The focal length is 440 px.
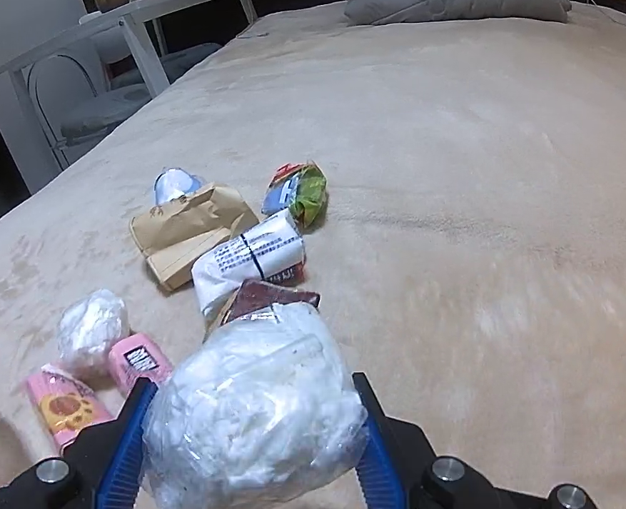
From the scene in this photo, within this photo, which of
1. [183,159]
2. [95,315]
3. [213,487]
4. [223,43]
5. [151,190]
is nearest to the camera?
[213,487]

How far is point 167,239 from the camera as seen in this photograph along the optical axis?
0.301 metres

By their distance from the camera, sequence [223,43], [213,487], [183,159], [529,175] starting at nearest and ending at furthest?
1. [213,487]
2. [529,175]
3. [183,159]
4. [223,43]

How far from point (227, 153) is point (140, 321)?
9.84 inches

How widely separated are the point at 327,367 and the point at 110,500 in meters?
0.056

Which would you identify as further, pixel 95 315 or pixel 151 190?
pixel 151 190

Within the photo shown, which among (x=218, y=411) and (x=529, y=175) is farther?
(x=529, y=175)

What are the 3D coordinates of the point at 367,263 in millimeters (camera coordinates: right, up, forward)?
(36, -6, 285)

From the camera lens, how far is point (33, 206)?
482 mm

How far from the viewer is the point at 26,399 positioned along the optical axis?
233 mm

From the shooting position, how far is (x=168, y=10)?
1078 mm

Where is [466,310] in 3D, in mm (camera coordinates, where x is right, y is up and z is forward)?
(88, -31, 238)

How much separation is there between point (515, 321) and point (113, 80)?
192.7 centimetres

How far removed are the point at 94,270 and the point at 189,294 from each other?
11.0 centimetres

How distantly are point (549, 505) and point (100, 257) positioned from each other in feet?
1.226

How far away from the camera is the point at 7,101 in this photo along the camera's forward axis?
55.81 inches

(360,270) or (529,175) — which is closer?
(360,270)

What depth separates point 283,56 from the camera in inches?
35.49

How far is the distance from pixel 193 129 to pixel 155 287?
13.26 inches

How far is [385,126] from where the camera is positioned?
45.9 centimetres

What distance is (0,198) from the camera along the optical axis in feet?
4.696

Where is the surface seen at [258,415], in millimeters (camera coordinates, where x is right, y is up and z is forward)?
(-10, -31, 81)

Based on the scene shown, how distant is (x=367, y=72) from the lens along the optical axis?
0.662 metres
